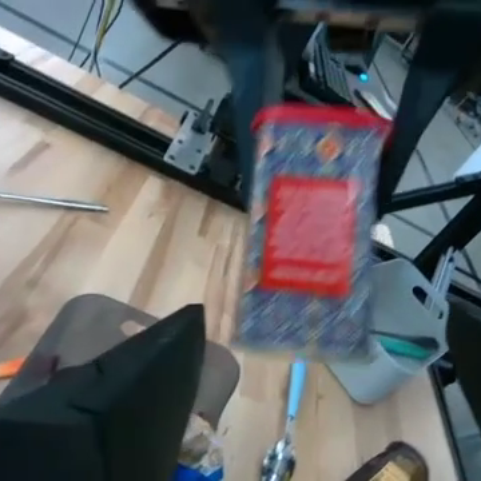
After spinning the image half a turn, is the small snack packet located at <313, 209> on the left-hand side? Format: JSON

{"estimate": "yes"}

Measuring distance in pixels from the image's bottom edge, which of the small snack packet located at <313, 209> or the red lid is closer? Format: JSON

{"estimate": "the small snack packet"}

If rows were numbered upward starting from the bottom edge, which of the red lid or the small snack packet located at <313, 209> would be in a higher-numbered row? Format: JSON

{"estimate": "the red lid"}

